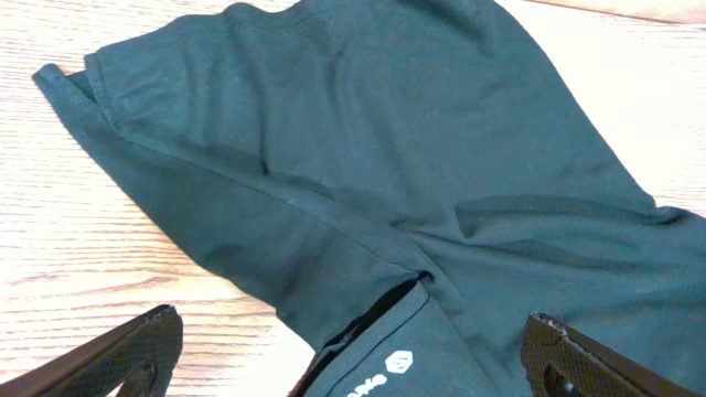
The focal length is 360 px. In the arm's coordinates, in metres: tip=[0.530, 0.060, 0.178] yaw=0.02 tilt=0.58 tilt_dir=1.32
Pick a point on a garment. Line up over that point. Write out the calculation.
Garment: at (351, 143)
Spot straight below the gripper: (311, 267)
Error right in the picture ≈ 0.030 m
Error up in the picture ≈ 0.097 m
Picture right, in the arm's axes = (cos(yaw), sin(yaw)) = (cos(0.02), sin(0.02)) = (1.000, 0.020)
Picture up, in the arm's axes = (-sin(yaw), cos(yaw)) = (-0.020, 1.000)
Move = error right × picture right + error up × picture up = 0.030 × (1.000, 0.020) + 0.097 × (-0.020, 1.000) = (0.028, 0.098) m
Target = tip + move = (0.530, 0.060) + (0.028, 0.098) = (0.558, 0.158) m
Distance to move = √(0.028² + 0.098²) = 0.102 m
Lined up to begin with (within 0.02 m)? 0.102 ≥ 0.02, so no
